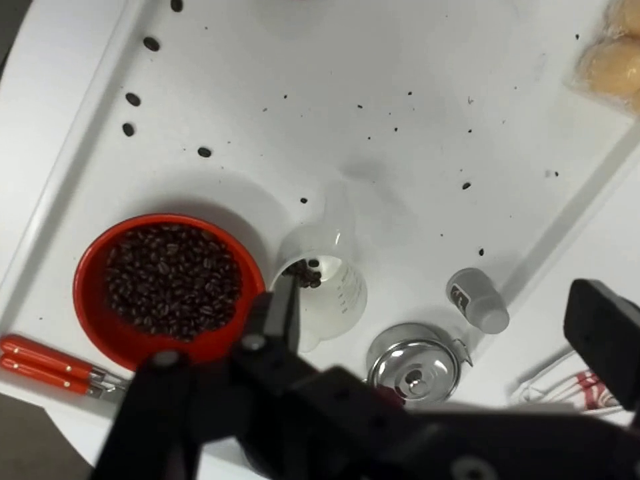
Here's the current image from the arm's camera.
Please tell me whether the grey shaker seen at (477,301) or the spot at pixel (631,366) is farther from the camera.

grey shaker seen at (477,301)

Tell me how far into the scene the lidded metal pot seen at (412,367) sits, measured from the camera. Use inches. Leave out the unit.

19.2

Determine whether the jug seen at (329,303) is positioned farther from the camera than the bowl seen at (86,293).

Yes

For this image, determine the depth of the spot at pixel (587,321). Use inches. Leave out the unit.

5.6

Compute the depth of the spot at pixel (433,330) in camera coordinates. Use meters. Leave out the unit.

0.527

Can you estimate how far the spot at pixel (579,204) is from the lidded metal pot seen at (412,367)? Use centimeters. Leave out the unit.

23.6

